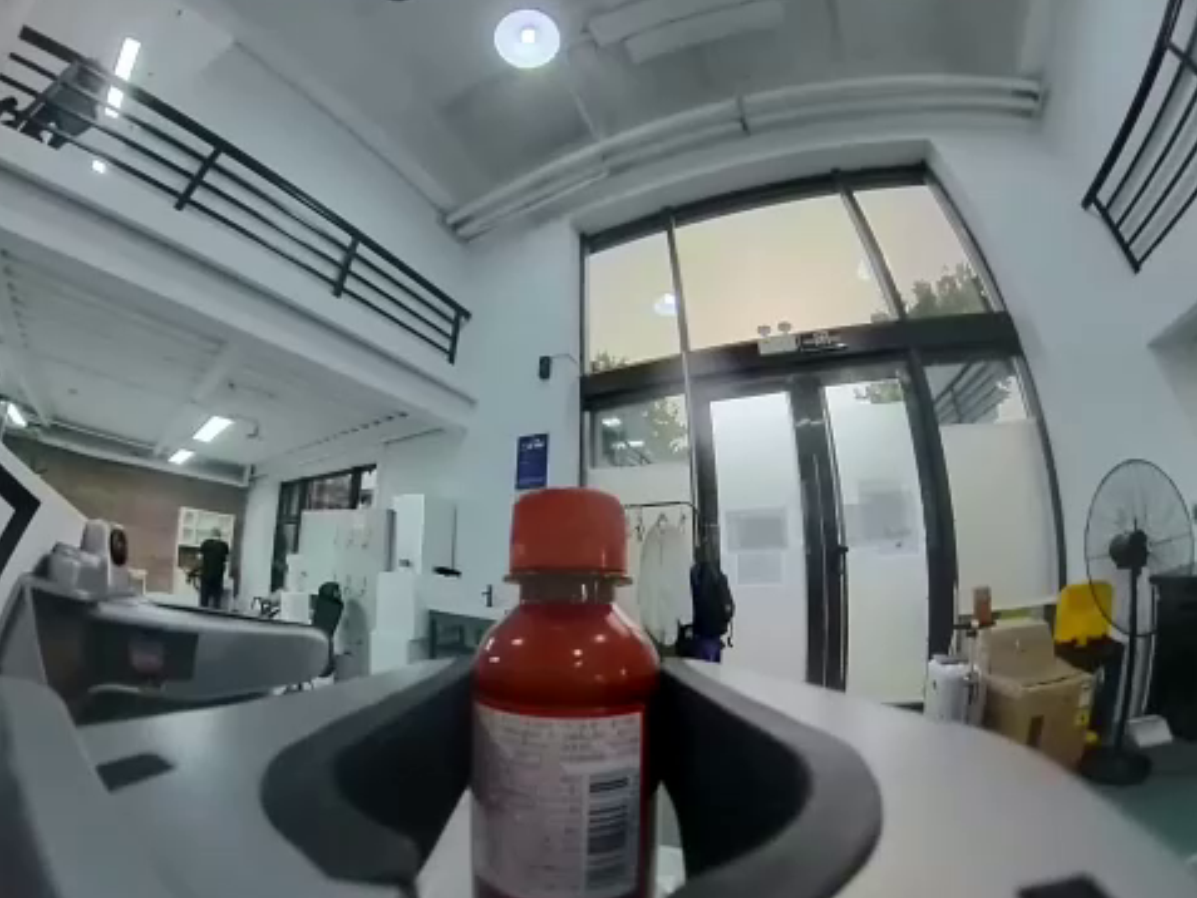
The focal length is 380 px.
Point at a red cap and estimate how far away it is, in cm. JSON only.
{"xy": [568, 528], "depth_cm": 9.6}
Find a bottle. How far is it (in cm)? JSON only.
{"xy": [563, 773], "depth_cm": 6.9}
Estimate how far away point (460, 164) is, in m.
3.525
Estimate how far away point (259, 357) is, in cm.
208.4
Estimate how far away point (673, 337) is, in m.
3.036
